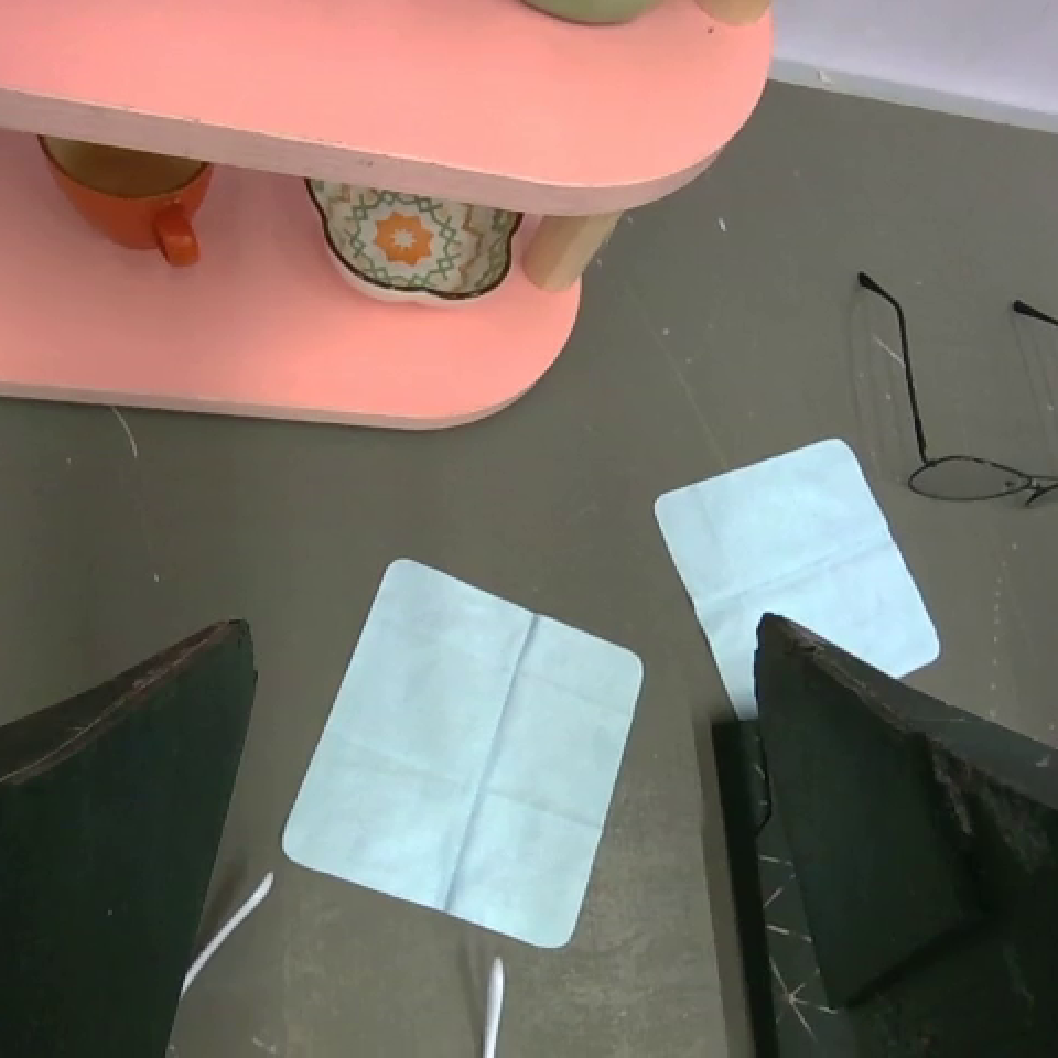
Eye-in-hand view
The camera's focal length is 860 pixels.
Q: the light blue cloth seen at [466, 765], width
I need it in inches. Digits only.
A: 5.3
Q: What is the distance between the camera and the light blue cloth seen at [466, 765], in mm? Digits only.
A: 385
